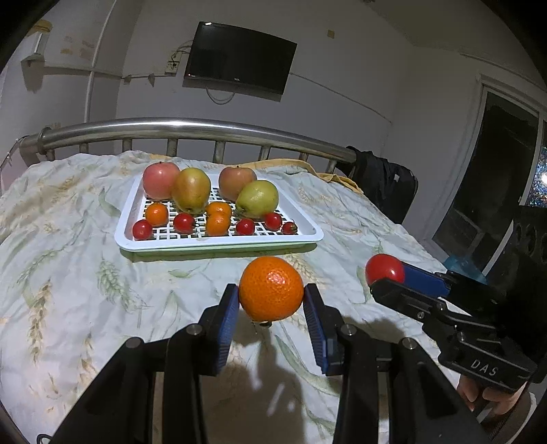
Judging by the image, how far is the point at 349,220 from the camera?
1.611 feet

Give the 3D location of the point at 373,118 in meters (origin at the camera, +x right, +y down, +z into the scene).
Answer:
(1.110, -1.257, 1.811)

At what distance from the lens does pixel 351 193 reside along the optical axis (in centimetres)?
65.4

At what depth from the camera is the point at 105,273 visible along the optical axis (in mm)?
196

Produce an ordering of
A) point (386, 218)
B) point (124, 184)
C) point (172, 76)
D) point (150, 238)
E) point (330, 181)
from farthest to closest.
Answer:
point (172, 76), point (330, 181), point (386, 218), point (124, 184), point (150, 238)

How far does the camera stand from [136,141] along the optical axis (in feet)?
4.086

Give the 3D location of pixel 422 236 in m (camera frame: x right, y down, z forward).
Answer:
(1.585, 0.007, 1.785)

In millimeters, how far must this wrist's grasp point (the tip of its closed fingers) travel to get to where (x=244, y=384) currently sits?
101

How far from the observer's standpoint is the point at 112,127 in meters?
0.382

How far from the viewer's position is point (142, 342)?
0.215 feet

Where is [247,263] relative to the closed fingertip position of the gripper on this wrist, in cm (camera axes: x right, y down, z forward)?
(-3.2, 0.4, 15.6)

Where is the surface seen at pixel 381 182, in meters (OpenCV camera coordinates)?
(0.480, -0.228, 0.804)

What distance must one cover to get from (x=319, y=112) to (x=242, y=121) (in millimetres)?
701

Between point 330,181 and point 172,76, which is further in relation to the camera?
point 172,76

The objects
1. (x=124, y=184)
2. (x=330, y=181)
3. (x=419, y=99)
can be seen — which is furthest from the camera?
(x=419, y=99)

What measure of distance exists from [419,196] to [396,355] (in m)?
2.303

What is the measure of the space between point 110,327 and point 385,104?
264.1cm

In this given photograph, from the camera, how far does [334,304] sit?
0.861 feet

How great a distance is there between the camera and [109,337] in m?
0.138

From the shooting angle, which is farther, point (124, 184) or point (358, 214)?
point (358, 214)

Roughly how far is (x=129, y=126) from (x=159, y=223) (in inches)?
14.22

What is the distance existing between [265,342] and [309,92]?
1871 mm

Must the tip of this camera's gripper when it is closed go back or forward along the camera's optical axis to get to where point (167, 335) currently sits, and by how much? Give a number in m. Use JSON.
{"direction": "forward", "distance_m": 0.037}

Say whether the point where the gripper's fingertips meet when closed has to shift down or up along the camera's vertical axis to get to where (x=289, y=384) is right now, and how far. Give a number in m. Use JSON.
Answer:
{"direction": "down", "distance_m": 0.104}

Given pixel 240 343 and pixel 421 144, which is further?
pixel 421 144

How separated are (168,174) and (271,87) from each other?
141.8cm

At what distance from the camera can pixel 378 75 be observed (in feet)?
4.879
